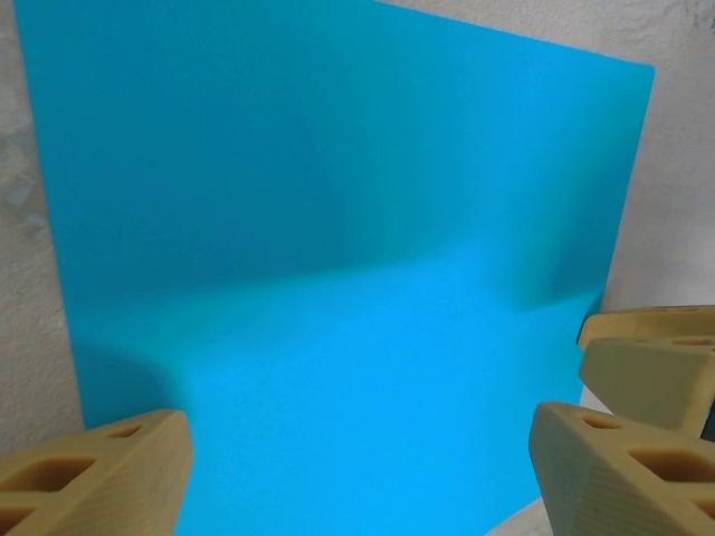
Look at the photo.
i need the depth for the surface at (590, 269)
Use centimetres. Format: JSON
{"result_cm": 17.9}

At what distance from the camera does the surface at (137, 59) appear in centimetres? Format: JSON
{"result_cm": 7.7}

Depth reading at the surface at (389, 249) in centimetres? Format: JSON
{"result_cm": 12.0}

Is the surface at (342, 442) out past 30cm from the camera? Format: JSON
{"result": false}

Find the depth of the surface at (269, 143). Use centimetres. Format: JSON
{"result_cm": 9.4}

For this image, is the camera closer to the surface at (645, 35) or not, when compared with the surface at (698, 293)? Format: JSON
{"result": true}

